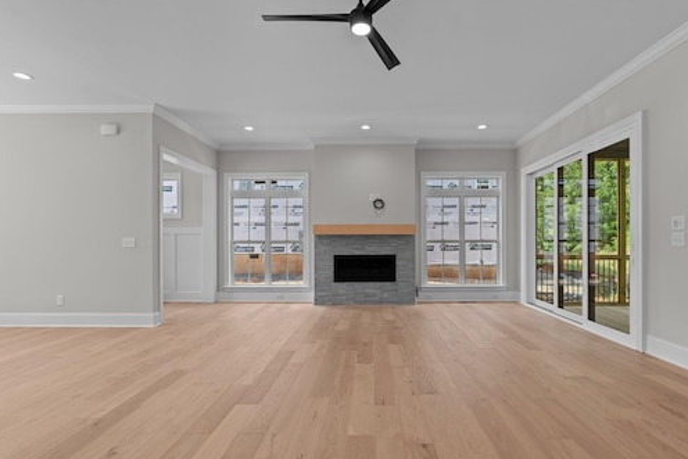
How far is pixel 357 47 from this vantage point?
342 cm

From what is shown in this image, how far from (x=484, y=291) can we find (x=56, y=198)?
6.49 m

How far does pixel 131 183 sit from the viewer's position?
16.4ft

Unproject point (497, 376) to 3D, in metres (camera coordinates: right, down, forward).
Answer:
(1.17, 1.12, 2.79)

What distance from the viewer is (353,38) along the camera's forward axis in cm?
326

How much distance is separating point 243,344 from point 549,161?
15.5 feet

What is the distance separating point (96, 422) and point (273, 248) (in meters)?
4.99

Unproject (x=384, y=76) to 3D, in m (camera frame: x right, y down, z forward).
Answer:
(0.44, -1.57, 4.04)

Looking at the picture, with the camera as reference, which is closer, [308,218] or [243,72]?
[243,72]

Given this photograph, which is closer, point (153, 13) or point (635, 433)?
point (635, 433)

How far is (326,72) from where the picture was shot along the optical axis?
3.97 m

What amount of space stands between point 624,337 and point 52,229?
665 cm

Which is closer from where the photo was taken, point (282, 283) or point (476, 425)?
point (476, 425)

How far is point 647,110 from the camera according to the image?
3372mm

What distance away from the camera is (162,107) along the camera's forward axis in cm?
514

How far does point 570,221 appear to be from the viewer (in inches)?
193

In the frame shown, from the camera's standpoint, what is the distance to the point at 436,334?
13.7 ft

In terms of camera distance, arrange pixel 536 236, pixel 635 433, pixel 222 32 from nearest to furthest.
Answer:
1. pixel 635 433
2. pixel 222 32
3. pixel 536 236

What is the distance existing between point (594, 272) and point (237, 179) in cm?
582

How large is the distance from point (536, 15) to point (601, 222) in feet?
8.59

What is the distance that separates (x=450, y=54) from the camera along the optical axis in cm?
352

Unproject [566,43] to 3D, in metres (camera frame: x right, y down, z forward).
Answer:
(1.93, -1.59, 3.27)

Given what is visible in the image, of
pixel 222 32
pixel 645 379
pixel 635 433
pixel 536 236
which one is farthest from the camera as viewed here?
pixel 536 236
